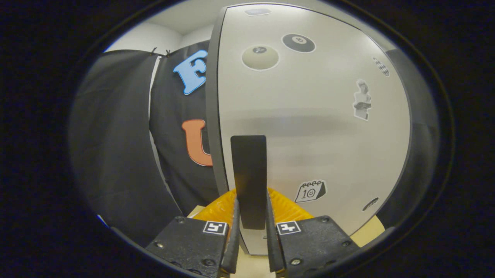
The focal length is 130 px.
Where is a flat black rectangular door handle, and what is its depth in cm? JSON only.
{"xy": [249, 181], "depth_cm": 11.0}
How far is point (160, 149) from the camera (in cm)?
70.9
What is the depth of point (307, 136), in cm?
12.1
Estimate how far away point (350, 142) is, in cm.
11.3
